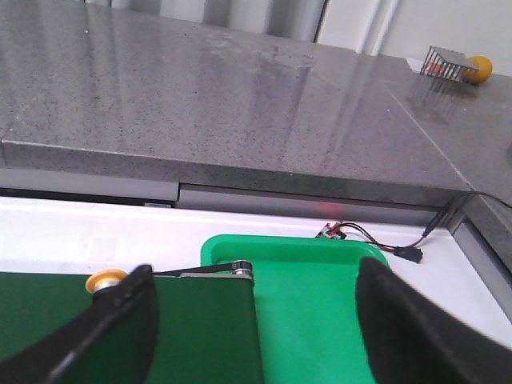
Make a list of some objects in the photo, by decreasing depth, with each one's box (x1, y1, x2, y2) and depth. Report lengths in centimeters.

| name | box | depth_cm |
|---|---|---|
| metal wire basket | [420, 46, 479, 82] | 107.1 |
| orange fruit | [461, 56, 493, 85] | 106.9 |
| small circuit board | [315, 222, 346, 239] | 61.1 |
| green plastic tray | [202, 235, 387, 384] | 46.8 |
| orange round knob | [86, 269, 127, 293] | 36.6 |

